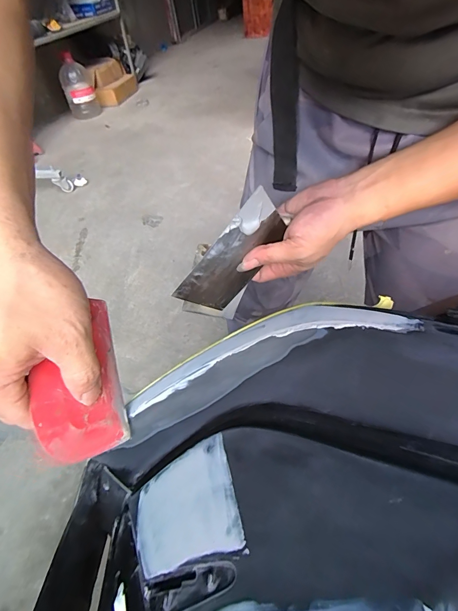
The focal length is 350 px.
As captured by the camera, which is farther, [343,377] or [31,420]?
[31,420]

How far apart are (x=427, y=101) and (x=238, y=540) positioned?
1.347ft

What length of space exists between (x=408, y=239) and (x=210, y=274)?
0.253 meters

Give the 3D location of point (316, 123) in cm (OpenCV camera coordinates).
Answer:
(10.8, -22.4, 42.6)

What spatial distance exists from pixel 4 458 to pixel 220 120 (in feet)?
7.824

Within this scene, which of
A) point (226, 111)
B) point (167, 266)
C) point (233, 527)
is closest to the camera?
point (233, 527)

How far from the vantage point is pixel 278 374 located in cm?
20.5

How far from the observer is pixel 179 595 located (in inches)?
7.27

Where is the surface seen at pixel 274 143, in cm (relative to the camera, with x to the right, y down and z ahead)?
(5.7, -20.2, 43.3)

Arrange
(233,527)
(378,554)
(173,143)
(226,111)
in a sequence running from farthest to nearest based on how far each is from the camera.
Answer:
(226,111) > (173,143) > (233,527) > (378,554)

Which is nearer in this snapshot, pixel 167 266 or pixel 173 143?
pixel 167 266

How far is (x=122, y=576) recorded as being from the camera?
0.853 feet

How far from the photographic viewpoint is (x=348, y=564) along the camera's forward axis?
0.133 m

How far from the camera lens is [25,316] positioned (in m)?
0.189

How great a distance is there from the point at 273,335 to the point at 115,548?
24.8 centimetres

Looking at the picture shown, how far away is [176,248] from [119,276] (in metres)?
0.260

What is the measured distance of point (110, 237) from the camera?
154.1 cm

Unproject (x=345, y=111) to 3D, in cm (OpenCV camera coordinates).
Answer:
(13.2, -22.0, 39.2)

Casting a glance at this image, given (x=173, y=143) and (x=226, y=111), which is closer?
(x=173, y=143)

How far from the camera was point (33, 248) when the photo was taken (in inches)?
7.88

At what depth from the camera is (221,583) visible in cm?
16.7

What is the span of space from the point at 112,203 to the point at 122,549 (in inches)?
66.82

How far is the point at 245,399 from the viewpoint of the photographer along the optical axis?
223 mm
